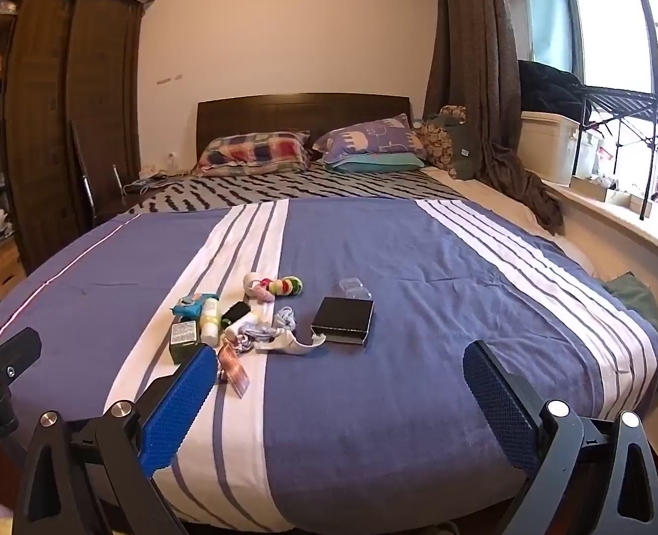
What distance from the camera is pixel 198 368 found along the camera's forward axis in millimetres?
88

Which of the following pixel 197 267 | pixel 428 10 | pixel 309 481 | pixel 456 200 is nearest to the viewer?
pixel 309 481

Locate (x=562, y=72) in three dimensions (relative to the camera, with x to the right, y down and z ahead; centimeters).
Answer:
(120.2, -100.8, 95.9)

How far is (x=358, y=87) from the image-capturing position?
5.968ft

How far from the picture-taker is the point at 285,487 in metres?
0.237

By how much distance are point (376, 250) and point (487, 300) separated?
0.267 metres

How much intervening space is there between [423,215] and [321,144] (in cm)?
111.6

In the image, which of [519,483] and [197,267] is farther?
[197,267]

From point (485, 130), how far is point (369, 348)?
1453 mm

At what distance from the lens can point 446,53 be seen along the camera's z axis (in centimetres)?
158.5

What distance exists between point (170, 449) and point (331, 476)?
23.7 centimetres

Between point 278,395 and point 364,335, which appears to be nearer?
point 278,395

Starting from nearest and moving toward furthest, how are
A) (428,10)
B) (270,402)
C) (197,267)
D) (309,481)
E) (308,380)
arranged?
(309,481)
(270,402)
(308,380)
(197,267)
(428,10)

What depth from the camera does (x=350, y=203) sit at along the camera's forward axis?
982 mm

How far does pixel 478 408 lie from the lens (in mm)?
275

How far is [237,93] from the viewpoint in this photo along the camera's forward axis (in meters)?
1.791

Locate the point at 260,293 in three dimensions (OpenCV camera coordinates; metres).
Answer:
(-0.106, 0.040, 0.457)

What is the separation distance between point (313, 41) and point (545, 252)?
1.941m

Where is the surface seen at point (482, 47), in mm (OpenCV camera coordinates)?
(769, -1109, 1082)

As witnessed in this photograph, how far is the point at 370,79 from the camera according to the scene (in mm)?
1797

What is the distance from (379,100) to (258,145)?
898 millimetres

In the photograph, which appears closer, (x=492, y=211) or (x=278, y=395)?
(x=278, y=395)

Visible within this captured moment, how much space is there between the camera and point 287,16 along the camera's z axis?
1.556 metres
